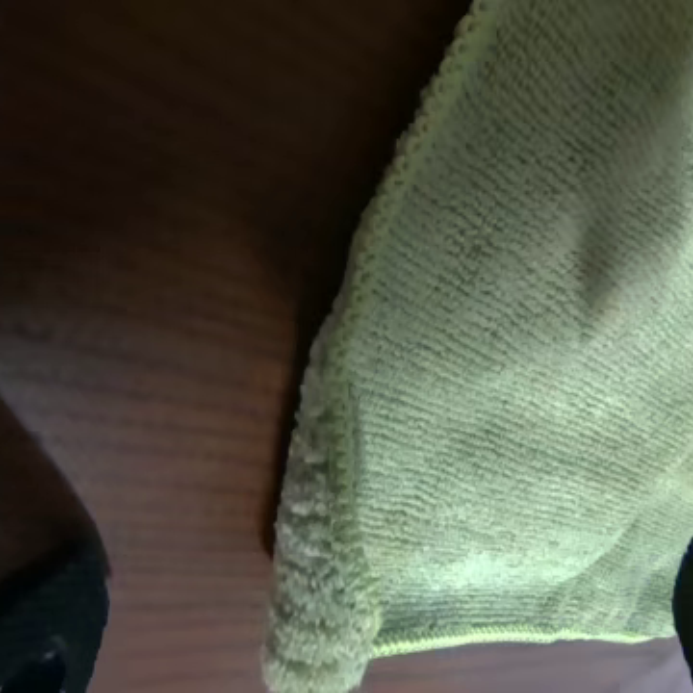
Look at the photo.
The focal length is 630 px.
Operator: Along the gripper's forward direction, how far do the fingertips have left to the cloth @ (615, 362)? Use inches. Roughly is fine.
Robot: approximately 2 inches
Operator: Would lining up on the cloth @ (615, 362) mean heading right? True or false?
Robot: true
